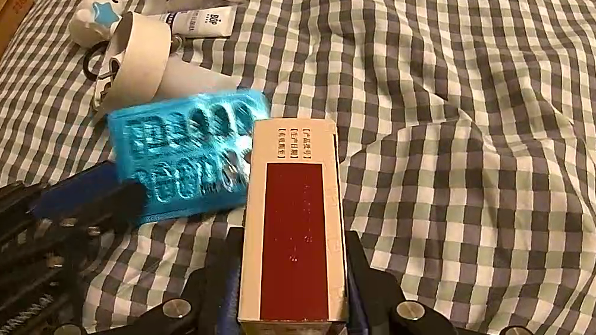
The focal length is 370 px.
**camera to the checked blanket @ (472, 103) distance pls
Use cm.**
22.1 cm

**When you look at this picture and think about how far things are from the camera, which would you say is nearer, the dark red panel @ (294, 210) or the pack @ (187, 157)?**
the dark red panel

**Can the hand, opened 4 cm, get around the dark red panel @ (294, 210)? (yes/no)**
yes

